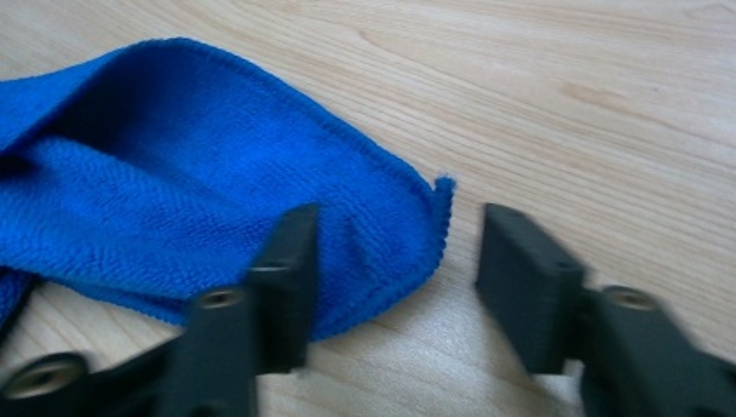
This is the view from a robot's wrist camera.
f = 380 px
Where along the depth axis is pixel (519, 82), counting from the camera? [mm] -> I'd estimate 143 millimeters.
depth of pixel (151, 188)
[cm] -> Its depth is about 11.1 centimeters.
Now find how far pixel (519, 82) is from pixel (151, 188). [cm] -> approx 13.3 centimeters
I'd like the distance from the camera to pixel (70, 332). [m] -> It's roughly 0.121 meters from the lens.
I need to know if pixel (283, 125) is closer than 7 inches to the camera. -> Yep
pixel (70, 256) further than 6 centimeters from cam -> Yep
